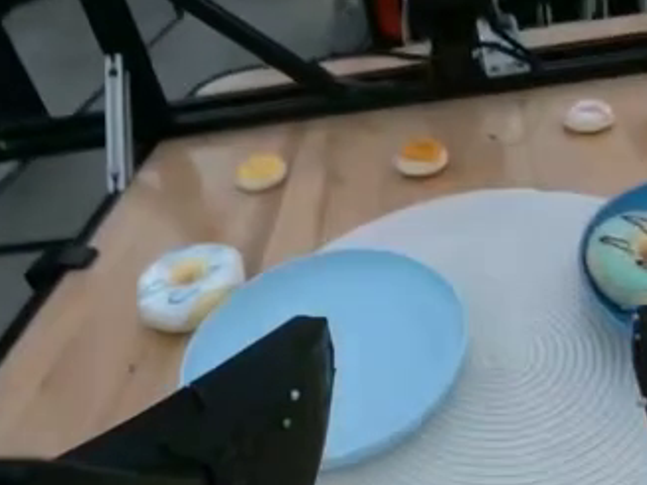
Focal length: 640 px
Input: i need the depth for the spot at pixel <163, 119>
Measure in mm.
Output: 793 millimeters
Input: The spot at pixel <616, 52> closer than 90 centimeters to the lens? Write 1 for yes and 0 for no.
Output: 1
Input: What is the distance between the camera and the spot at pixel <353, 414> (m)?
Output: 0.383 meters
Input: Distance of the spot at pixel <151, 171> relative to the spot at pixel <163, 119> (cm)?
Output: 8.5 centimeters
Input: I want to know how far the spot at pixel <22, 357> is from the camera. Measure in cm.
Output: 52.4 centimeters
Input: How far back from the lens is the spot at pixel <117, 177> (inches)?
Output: 28.6 inches
